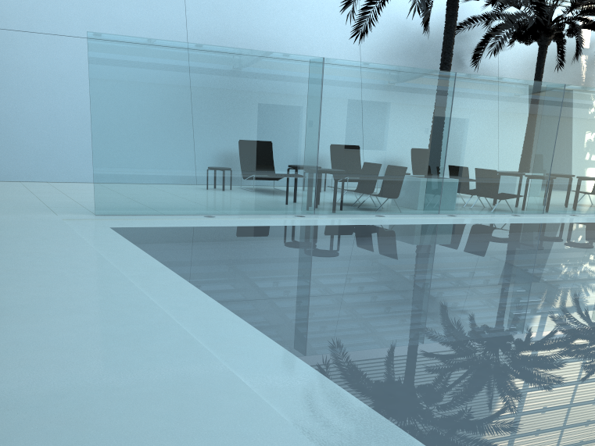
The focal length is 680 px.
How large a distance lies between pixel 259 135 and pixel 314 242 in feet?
9.86

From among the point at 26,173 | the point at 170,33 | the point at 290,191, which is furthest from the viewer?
the point at 170,33

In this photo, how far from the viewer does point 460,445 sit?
133 inches

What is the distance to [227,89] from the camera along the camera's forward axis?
466 inches

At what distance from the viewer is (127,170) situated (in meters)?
11.3

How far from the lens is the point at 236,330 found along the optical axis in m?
5.24

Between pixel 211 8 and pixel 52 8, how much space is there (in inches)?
152

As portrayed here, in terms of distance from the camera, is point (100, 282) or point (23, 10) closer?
point (100, 282)

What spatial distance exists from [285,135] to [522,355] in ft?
26.2

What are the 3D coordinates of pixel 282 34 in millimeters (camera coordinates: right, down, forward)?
(-392, -4824, 19454)

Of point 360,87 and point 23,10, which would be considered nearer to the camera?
point 360,87

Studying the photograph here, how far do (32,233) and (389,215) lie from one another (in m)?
6.80

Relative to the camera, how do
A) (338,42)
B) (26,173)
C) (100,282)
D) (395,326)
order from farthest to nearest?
1. (338,42)
2. (26,173)
3. (100,282)
4. (395,326)

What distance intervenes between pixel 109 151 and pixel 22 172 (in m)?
6.10

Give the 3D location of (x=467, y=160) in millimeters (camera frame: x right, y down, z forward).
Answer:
(3410, -1203, 14236)

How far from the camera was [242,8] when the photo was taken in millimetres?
19000

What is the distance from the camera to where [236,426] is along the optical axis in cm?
335

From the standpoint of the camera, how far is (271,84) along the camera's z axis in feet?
39.9

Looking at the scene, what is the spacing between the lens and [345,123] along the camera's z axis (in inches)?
507

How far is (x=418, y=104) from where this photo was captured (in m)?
13.5

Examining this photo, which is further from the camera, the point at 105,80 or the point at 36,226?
the point at 105,80

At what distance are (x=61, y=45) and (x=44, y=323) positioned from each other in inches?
522

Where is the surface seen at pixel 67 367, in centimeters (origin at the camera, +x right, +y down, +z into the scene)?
(-141, 87, 410)
